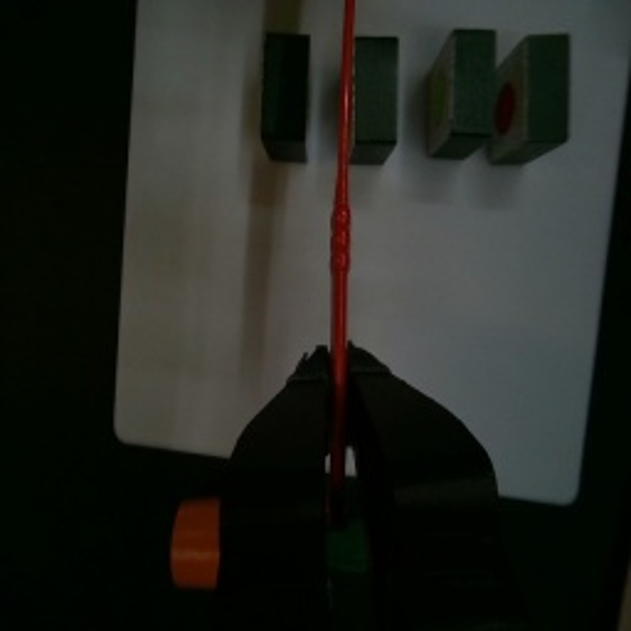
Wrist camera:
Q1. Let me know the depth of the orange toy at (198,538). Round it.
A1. around 22 cm

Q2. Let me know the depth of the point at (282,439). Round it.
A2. around 8 cm

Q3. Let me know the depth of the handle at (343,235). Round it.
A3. around 12 cm

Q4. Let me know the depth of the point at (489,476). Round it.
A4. around 7 cm

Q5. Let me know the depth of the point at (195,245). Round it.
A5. around 23 cm

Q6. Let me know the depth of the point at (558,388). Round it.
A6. around 24 cm

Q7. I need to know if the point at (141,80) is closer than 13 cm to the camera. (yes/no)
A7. no

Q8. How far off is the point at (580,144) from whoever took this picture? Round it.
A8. around 23 cm

